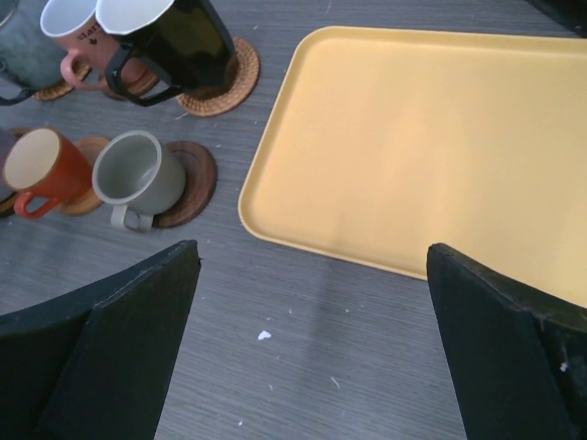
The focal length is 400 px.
**how far left or right do the fingers have to go to be in line with the square yellow tray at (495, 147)
Answer in cm.**
Laterally, the square yellow tray lies away from the gripper tips by 14.4 cm right.

**how far left or right do the fingers have to go to be in line with the woven coaster at (197, 162)
Answer in cm.**
Laterally, the woven coaster at (197, 162) lies away from the gripper tips by 11.1 cm left.

**how far left or right do the fingers have to go to be in line with the grey cup at (30, 56)
Answer in cm.**
Laterally, the grey cup at (30, 56) lies away from the gripper tips by 30.1 cm left.

**how far left or right do the fingers have to go to be in line with the orange cup at (45, 167)
Answer in cm.**
Laterally, the orange cup at (45, 167) lies away from the gripper tips by 23.9 cm left.

**how far left or right do the fingers have to go to be in line with the black cup at (153, 4)
Answer in cm.**
Laterally, the black cup at (153, 4) lies away from the gripper tips by 12.2 cm left.

